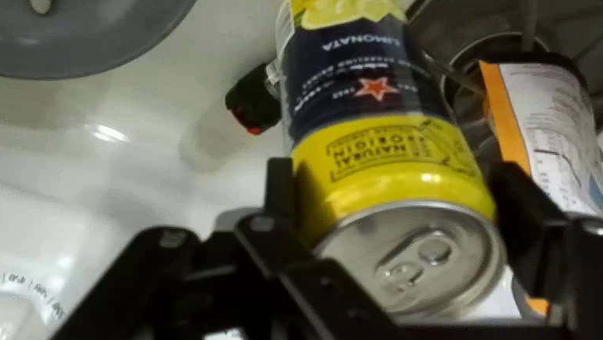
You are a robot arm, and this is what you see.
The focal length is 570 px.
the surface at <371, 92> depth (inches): 6.5
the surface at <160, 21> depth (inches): 11.7
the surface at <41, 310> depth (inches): 11.9
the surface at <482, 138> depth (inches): 17.6
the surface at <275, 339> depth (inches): 4.2
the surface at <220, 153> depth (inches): 18.2
